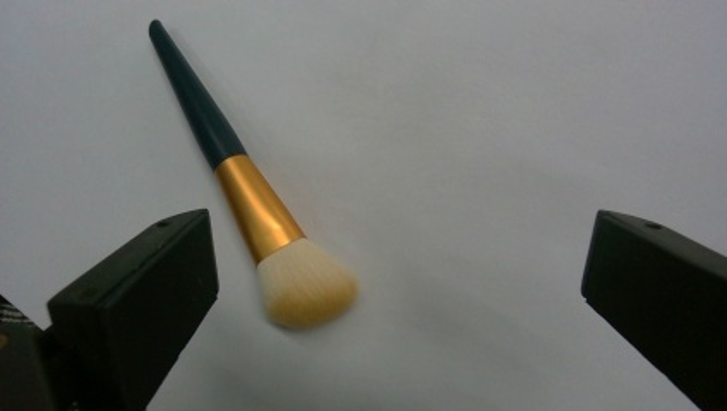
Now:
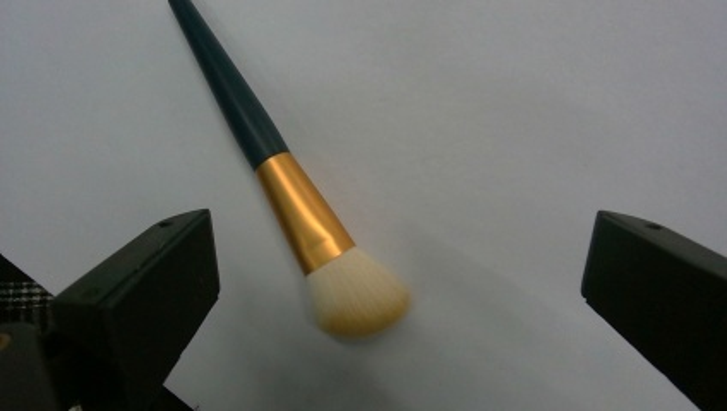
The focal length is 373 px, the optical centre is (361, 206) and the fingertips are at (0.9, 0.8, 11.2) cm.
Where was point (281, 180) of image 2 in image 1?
[236, 177]
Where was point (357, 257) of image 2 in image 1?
[305, 246]
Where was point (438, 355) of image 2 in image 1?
[389, 346]
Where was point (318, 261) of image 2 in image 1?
[267, 250]
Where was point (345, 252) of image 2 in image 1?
[293, 242]
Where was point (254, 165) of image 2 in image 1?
[213, 166]
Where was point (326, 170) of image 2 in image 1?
[282, 174]
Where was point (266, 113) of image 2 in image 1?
[227, 122]
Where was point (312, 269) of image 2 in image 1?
[262, 258]
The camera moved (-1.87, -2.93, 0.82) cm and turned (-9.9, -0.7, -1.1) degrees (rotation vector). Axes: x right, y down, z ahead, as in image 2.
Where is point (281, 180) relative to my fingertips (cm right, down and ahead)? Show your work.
Same point in image 1: (236, 177)
Lens distortion: small
Corrected for the turn = (236, 177) rotated by (9.9, 0.7, 1.1) degrees = (239, 108)
Disparity in y = 108 - 180 = -72 px
Pixels from centre = 108 - 206 = -98 px
Depth = (focal length · move down - pixels from centre · move ahead) / disparity = (373 · (-2.93) - (-98) · 0.82) / (-72) = (-1092.89 - (-80.36)) / (-72) = -1012.53 / (-72) = 14.1 cm
Right of the camera = (x - centre x) · depth / focal length = (281 - 361) · 14.1 / 373 = -3.0 cm
Down from the camera = (y - centre y) · depth / focal length = (180 - 206) · 14.1 / 373 = -1.0 cm
Offset = (right, down, depth) - fingertips = (-3.0, -1.0, 14.1) - (0.9, 0.8, 11.2) = (-3.9, -1.8, 2.9) cm
Would closing now pinch that exact spot? no
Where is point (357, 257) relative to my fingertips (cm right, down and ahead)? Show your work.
Same point in image 1: (305, 246)
Lens distortion: small
Corrected for the turn = (305, 246) rotated by (9.9, 0.7, 1.1) degrees = (310, 180)
Disparity in y = 180 - 257 = -77 px
Pixels from centre = 180 - 206 = -26 px
Depth = (focal length · move down - pixels from centre · move ahead) / disparity = (373 · (-2.93) - (-26) · 0.82) / (-77) = (-1092.89 - (-21.32)) / (-77) = -1071.57 / (-77) = 13.9 cm
Right of the camera = (x - centre x) · depth / focal length = (357 - 361) · 13.9 / 373 = -0.1 cm
Down from the camera = (y - centre y) · depth / focal length = (257 - 206) · 13.9 / 373 = 1.9 cm
Offset = (right, down, depth) - fingertips = (-0.1, 1.9, 13.9) - (0.9, 0.8, 11.2) = (-1.0, 1.1, 2.7) cm
Would closing now pinch that exact spot? no
